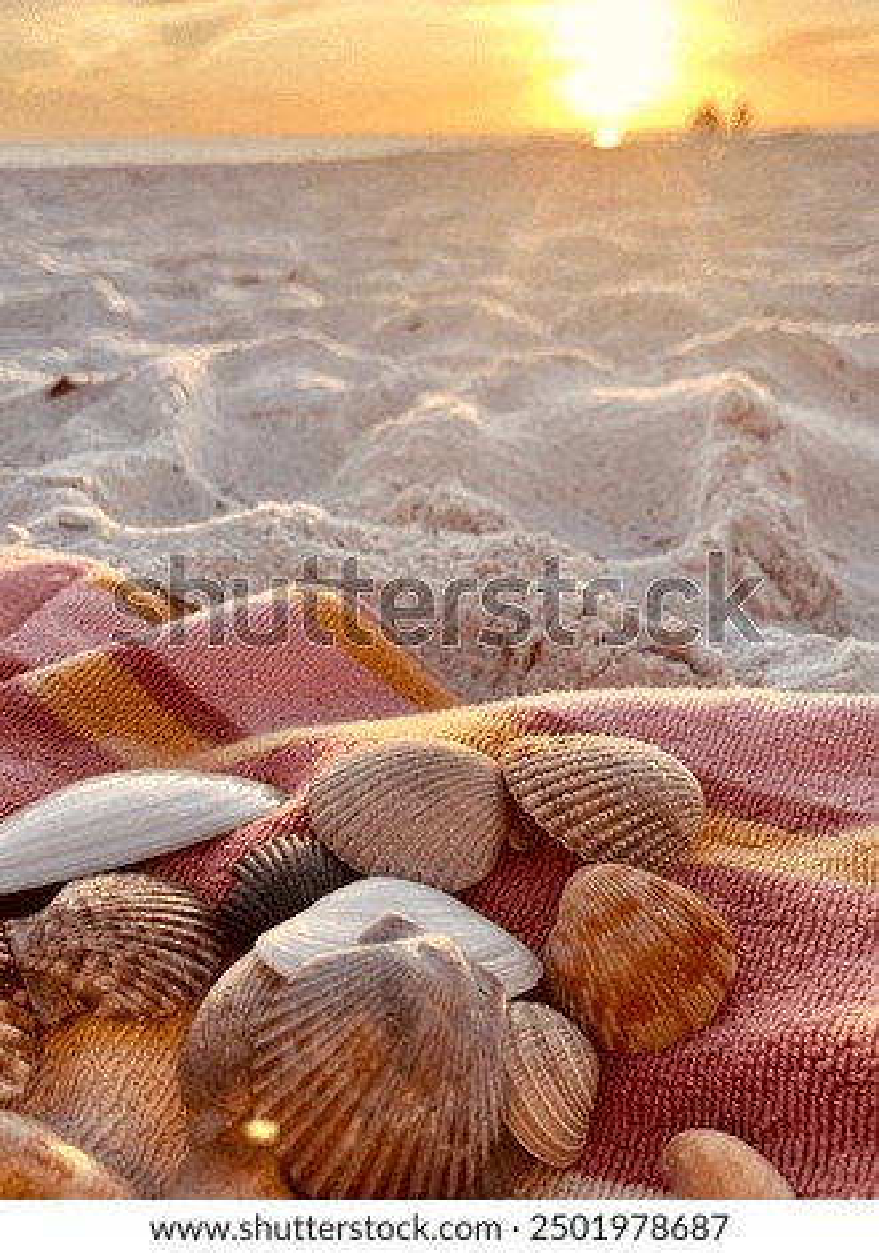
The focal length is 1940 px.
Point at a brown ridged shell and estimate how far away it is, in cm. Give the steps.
Position in the image: (384, 1070)
Edge pixels: (334, 1198), (438, 937)
Span in the image = √((438 − 334)² + (1198 − 937)²) = 281 px
Actual span ≈ 5.5 cm
Distance from the camera = focal length × actual span / span in the image = 1940 × 5.5 / 281 = 38.0 cm
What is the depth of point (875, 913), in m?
0.440
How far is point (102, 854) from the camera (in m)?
0.457
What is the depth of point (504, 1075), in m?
0.384
